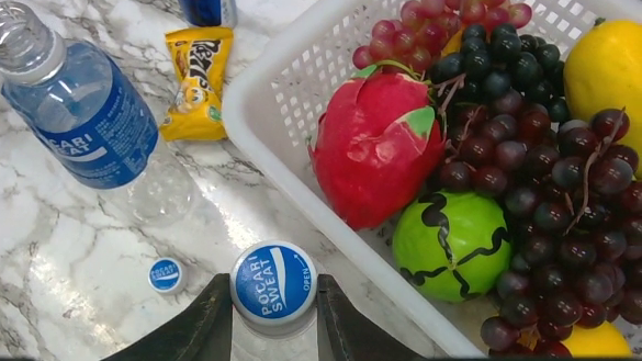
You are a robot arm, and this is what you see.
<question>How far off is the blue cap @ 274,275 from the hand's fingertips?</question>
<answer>1.4cm</answer>
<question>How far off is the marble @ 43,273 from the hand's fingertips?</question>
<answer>30.4cm</answer>
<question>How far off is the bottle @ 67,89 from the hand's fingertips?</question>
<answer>15.0cm</answer>
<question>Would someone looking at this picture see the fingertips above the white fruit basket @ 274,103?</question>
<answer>no</answer>
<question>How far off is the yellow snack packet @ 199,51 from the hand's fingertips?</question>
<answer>30.4cm</answer>
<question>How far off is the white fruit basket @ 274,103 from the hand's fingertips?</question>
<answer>19.8cm</answer>
